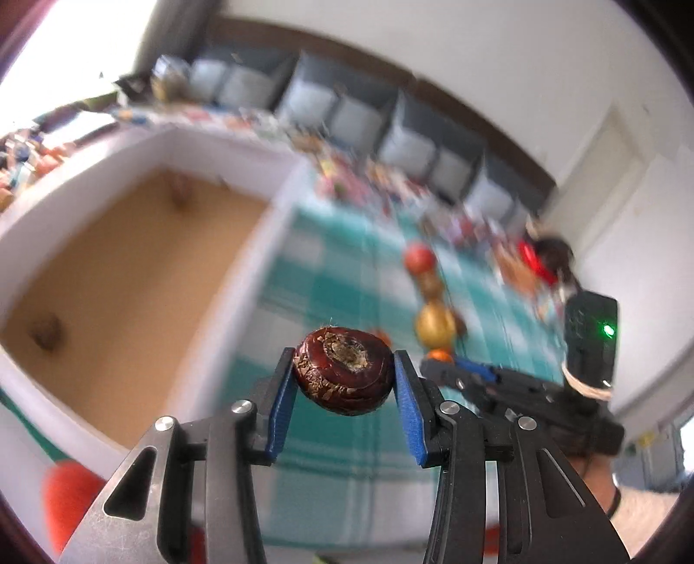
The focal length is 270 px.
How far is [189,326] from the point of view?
0.815 feet

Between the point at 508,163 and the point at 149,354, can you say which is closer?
the point at 149,354

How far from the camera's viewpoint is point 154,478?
0.130 ft

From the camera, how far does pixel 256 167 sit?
42.3 cm

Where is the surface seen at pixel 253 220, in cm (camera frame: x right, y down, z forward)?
(-14.8, -10.8, 41.2)

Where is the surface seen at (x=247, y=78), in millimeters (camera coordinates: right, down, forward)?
(-499, -1070, 1005)

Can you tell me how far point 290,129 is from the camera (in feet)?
3.68

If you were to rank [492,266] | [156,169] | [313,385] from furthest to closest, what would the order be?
[492,266] → [156,169] → [313,385]

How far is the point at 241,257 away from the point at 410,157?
4.102ft

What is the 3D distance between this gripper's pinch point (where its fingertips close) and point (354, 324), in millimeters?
231

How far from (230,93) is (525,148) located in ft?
6.29

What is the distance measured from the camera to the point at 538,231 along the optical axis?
1401 millimetres

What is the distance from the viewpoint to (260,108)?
113.3cm

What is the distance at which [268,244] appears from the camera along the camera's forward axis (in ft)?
0.81

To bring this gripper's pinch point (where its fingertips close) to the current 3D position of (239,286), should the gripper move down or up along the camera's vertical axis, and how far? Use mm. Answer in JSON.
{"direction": "up", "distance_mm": 34}

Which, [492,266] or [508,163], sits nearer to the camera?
[492,266]

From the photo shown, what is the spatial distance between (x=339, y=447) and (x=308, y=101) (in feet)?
4.65

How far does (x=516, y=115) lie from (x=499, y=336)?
170.1cm

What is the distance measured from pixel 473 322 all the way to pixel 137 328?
0.56 metres

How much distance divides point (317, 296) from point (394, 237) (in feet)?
0.96

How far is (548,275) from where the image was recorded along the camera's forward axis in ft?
4.35

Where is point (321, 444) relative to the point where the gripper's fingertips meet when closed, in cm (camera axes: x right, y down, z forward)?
(-2.2, 12.1, 10.0)

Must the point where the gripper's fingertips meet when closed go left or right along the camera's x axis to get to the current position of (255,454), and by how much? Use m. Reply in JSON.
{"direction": "left", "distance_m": 0.025}

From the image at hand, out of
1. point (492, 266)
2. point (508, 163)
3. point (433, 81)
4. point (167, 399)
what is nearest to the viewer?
point (167, 399)

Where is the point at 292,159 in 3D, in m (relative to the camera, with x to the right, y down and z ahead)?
(-0.086, -0.216, 0.415)

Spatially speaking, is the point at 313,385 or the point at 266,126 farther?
the point at 266,126

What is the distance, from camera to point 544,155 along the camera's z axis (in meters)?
1.40
